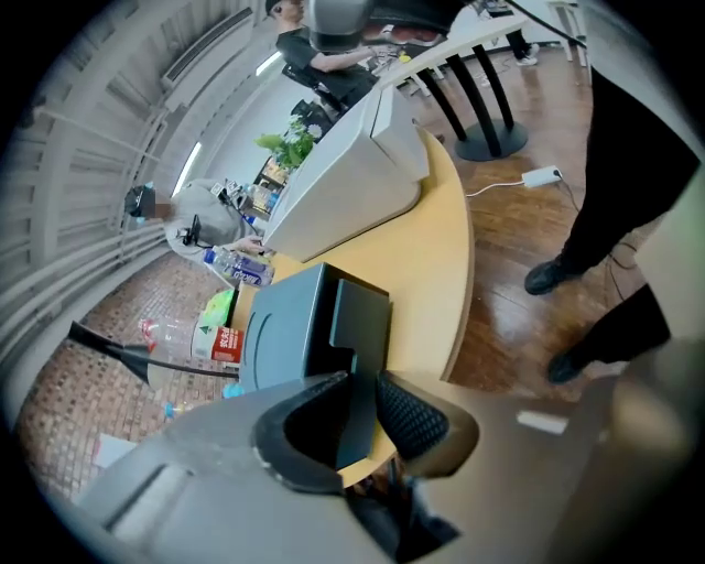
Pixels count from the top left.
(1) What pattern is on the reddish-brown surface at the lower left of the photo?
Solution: A brick pattern
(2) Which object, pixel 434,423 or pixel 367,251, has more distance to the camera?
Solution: pixel 367,251
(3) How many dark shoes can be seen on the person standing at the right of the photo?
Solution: Two
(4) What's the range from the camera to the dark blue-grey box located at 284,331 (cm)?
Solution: 12.3
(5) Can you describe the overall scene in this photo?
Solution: A gripper reaches over a curved, light wood-coloured table holding a dark blue-grey box-shaped object, a bulky white object and some plastic bottles. Several people are around the room, and there is a leafy plant beyond the table. The room has a brown floor, a brick-patterned surface and a white ceiling with pipes and lights.
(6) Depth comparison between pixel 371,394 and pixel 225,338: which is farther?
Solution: pixel 225,338
